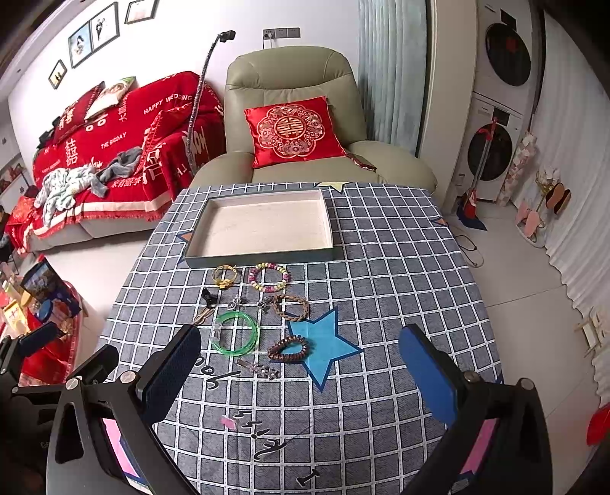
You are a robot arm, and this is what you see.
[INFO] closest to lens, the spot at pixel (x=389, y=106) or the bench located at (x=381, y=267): bench located at (x=381, y=267)
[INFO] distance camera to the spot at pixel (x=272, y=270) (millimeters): 437
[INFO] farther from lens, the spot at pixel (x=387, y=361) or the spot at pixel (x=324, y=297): spot at pixel (x=324, y=297)
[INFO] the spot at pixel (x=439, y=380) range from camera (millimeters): 69
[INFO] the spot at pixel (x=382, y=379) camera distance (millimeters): 291
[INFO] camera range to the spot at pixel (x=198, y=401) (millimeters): 276
